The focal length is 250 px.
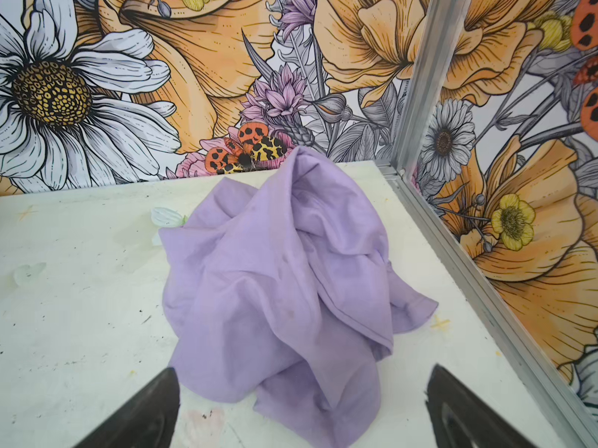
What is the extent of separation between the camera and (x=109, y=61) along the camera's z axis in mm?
364

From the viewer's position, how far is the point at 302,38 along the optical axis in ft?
1.249

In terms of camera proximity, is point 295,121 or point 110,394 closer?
point 110,394

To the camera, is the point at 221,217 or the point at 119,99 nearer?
the point at 221,217

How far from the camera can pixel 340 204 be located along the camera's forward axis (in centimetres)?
22.7

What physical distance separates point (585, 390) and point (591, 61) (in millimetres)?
296

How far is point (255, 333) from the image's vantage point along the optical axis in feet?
0.713

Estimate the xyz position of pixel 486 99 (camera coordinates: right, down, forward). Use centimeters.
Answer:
(24.7, -15.2, 33.5)

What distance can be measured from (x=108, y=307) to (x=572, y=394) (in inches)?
19.99

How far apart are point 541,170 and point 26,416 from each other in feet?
1.776

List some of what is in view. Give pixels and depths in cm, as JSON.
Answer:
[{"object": "cloth", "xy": [281, 279], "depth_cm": 21.5}]

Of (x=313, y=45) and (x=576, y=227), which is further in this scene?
(x=313, y=45)

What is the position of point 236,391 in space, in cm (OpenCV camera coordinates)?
(-5.5, 13.6, 21.3)

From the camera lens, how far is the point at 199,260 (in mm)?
251

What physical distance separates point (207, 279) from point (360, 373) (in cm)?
15.6

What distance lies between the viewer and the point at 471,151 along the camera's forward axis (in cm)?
36.4

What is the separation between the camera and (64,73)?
0.366 meters

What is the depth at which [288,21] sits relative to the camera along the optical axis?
366 mm
